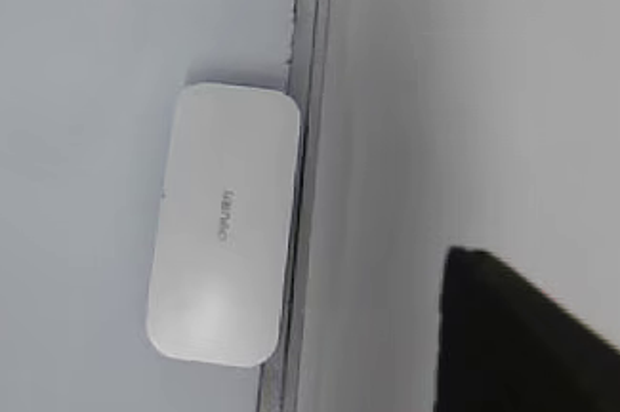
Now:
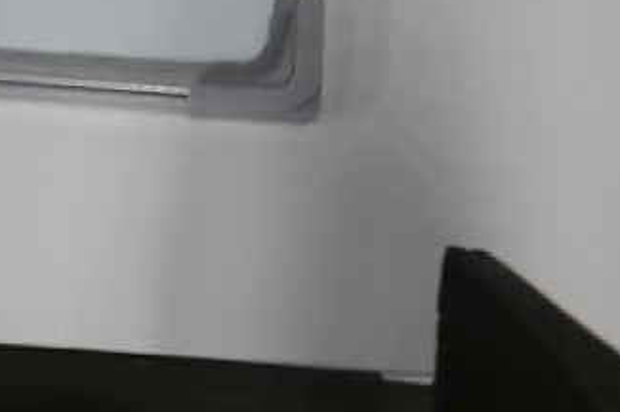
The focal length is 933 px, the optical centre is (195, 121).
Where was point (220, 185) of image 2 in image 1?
out of view
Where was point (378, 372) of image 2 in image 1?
out of view
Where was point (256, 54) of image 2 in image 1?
out of view
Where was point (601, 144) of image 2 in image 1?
out of view
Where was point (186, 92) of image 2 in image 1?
out of view
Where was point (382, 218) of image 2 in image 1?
out of view
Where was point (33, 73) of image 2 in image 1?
out of view
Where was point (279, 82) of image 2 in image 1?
out of view
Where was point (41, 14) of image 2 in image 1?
out of view
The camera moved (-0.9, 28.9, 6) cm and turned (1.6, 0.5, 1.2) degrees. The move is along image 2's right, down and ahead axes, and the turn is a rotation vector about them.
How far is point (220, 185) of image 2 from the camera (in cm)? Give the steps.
Match in image 1: out of view, so can't triangulate
Depth ≈ 33.6 cm
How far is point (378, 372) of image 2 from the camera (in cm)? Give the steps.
Match in image 1: out of view, so can't triangulate
Depth ≈ 31.7 cm
